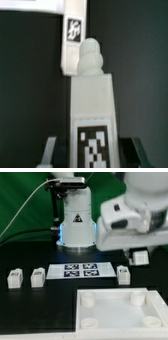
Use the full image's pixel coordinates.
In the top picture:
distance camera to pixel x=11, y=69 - 17cm.
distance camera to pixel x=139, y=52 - 19cm.
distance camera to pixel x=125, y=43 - 19cm.
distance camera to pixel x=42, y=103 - 17cm.
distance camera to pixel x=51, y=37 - 18cm.
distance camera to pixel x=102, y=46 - 19cm.
